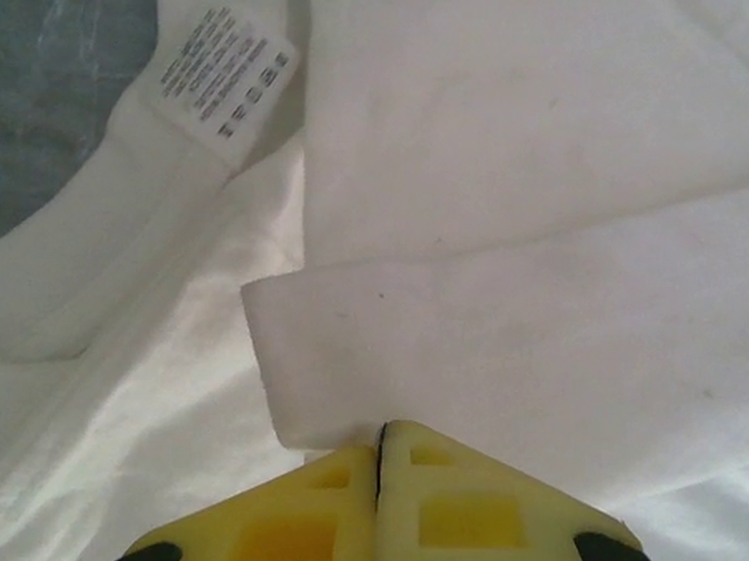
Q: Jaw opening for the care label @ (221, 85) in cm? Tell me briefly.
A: I'd say 2.4 cm.
